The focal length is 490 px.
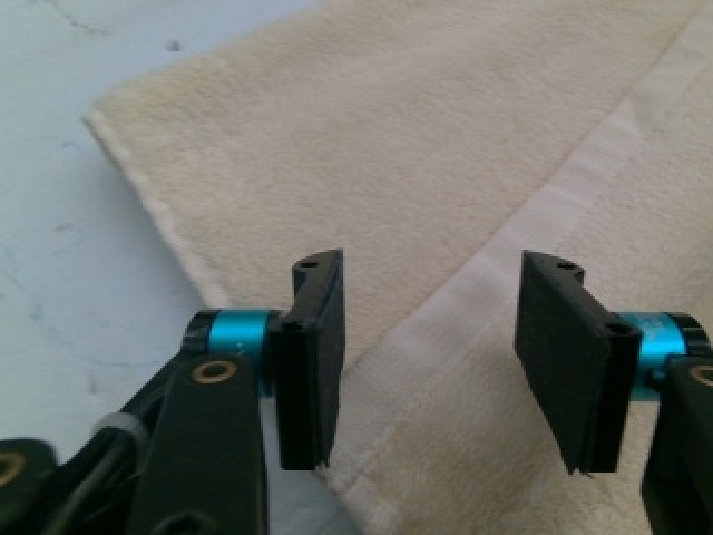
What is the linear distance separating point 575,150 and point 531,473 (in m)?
0.12

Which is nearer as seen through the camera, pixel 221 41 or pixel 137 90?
pixel 137 90

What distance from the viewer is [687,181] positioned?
0.508 ft

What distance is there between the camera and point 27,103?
7.16 inches

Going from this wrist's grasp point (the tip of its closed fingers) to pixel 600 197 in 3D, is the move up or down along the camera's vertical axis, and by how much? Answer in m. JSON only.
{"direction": "up", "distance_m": 0.030}

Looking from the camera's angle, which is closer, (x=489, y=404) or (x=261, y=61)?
(x=489, y=404)

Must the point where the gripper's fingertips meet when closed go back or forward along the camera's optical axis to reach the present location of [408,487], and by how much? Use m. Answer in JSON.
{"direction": "back", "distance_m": 0.020}

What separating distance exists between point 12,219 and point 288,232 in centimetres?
8.9

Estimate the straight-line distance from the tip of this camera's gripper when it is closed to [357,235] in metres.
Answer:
0.04

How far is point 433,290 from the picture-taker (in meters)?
0.13

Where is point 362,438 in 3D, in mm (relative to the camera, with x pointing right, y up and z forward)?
(1, -34, 98)

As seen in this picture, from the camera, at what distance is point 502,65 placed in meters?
0.18

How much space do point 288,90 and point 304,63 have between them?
0.045 feet

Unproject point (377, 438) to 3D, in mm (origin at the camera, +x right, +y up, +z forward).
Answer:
(4, -34, 98)

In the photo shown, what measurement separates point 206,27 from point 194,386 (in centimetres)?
18.2

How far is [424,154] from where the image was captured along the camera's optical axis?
0.537ft

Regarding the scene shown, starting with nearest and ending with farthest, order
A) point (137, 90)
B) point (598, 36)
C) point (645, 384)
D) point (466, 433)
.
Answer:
point (645, 384) < point (466, 433) < point (137, 90) < point (598, 36)

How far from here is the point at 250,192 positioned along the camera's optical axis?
0.15m

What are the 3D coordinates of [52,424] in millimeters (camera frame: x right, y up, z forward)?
(-76, -40, 126)

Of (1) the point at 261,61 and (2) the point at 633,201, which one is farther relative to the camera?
(1) the point at 261,61

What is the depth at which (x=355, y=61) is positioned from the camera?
0.18 m

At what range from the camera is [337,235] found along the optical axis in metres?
0.14

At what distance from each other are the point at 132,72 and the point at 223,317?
0.15m

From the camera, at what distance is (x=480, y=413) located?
100mm

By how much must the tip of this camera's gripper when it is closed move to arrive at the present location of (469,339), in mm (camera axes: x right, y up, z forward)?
(11, -10, 4)

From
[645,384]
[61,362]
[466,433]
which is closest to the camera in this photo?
[645,384]

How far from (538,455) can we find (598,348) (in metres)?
0.04
